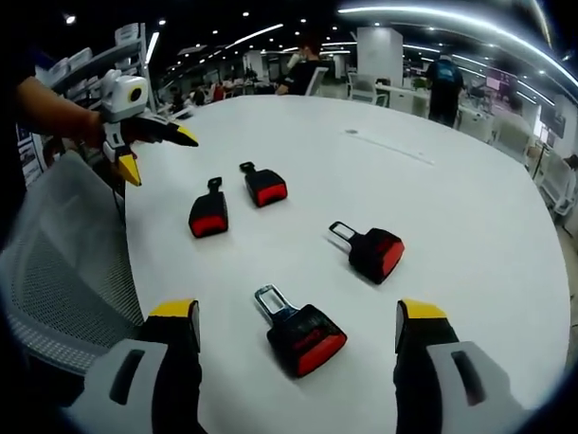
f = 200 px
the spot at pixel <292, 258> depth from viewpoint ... 22.4 centimetres.
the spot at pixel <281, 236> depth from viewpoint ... 25.1 centimetres.
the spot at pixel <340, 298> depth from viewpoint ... 18.0 centimetres.
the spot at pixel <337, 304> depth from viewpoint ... 17.5 centimetres.
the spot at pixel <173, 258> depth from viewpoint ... 23.4 centimetres.
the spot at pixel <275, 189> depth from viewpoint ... 29.4 centimetres.
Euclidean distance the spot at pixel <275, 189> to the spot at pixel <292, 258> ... 11.4 centimetres.
